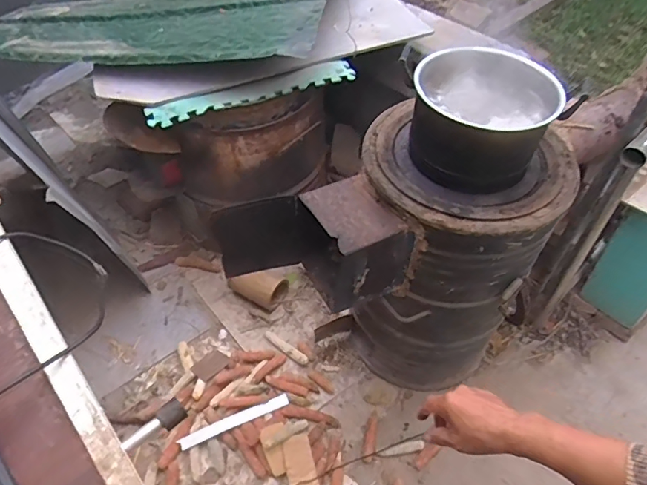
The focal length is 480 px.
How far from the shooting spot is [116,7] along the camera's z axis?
1.515m

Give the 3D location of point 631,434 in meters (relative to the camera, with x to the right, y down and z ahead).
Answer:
(0.864, 0.540, 1.349)

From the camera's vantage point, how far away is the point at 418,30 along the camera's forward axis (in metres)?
1.378

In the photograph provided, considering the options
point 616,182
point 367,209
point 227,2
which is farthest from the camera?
point 227,2

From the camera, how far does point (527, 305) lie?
1524 mm

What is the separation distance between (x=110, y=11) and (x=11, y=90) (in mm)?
1292

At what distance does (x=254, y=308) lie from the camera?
64.05 inches

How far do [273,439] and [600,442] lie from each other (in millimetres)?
1025

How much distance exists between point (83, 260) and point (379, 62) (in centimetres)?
100.7

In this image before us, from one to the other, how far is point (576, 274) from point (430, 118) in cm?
97.4

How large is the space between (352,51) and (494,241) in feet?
2.463

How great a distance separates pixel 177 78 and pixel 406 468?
121.4 cm

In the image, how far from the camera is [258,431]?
1.336m

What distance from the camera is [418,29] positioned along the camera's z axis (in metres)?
1.384

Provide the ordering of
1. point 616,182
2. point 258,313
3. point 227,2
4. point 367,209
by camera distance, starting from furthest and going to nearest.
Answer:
point 258,313 > point 227,2 > point 616,182 > point 367,209

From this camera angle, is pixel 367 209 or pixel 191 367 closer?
pixel 367 209

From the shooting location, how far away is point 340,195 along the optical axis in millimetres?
996

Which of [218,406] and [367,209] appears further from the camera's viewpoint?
[218,406]

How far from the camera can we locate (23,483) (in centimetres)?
52.1

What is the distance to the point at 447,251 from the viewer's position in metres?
0.957

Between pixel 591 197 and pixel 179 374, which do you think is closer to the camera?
pixel 591 197

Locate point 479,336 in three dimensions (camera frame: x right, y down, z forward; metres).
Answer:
(0.403, 0.243, 1.244)

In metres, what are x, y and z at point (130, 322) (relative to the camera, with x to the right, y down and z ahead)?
(-0.651, 0.271, 1.620)
